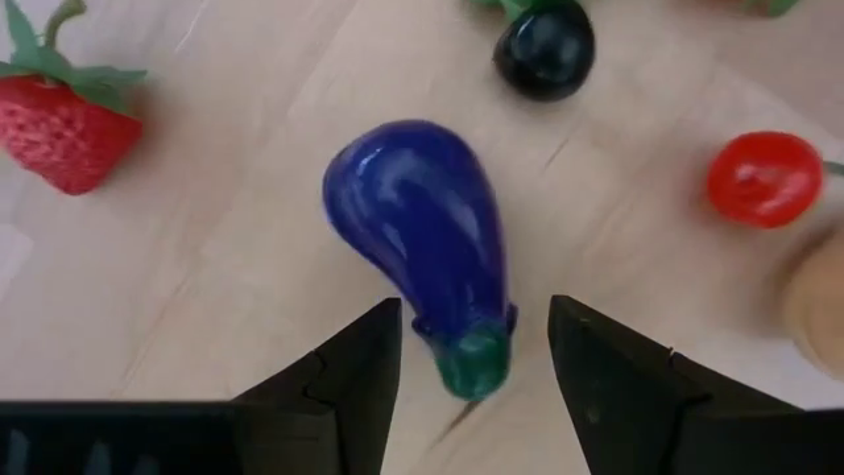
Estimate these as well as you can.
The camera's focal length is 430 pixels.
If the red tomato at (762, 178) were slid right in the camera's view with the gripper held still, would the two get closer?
no
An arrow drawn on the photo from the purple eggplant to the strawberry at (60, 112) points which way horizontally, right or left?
left
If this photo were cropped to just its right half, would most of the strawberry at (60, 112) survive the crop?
no
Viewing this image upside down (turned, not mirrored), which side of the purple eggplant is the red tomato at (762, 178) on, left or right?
left
